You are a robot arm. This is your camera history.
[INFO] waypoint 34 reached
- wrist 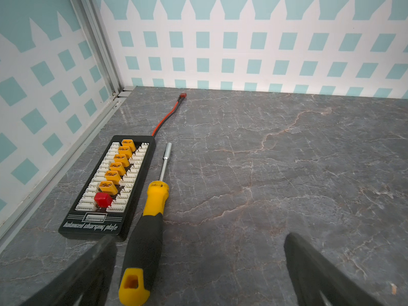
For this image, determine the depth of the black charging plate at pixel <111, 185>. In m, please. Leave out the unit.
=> 0.201
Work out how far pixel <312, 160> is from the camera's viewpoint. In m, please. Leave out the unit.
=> 0.259
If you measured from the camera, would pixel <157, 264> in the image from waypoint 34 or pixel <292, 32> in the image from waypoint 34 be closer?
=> pixel <157, 264> in the image from waypoint 34
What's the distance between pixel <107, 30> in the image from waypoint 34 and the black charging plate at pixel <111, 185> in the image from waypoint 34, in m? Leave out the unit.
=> 0.363
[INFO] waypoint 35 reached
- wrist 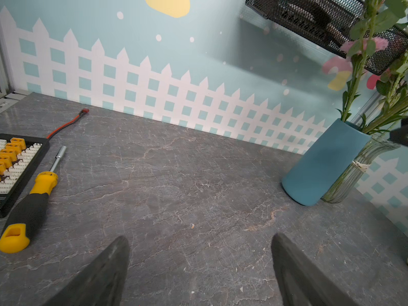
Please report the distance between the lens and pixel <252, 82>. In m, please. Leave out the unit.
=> 0.574
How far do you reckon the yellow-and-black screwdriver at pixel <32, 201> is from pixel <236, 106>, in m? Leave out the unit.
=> 0.562
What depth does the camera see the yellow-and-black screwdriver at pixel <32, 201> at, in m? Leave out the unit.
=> 0.215
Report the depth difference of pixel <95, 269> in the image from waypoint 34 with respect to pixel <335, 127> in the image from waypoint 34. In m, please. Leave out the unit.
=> -0.232
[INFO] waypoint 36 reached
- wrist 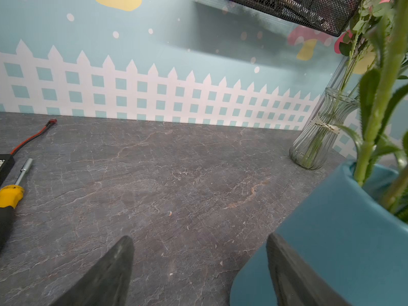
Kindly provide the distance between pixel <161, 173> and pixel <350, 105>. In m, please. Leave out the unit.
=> 0.508
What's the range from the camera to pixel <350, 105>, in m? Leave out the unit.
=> 0.454
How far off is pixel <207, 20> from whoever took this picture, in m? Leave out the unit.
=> 0.484
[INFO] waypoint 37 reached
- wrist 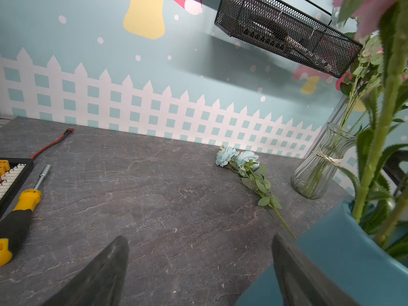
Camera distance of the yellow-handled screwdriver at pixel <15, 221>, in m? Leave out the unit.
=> 0.225
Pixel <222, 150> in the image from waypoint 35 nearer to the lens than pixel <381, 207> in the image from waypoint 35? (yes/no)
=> yes
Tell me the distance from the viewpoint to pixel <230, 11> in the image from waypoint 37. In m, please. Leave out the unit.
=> 0.371
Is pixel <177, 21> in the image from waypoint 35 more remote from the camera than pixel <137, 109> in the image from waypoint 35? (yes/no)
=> no
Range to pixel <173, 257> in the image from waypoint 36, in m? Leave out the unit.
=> 0.255
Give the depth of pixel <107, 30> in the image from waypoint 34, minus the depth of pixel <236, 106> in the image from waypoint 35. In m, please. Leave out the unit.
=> -0.235
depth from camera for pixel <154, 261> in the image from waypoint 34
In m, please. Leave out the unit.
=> 0.154
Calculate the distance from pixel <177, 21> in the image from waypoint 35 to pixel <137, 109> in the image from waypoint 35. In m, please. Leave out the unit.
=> 0.261
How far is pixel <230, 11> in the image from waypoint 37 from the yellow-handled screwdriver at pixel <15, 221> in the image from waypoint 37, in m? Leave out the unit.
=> 0.510
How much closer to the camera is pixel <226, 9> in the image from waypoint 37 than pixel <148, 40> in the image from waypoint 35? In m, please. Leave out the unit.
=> 0.067
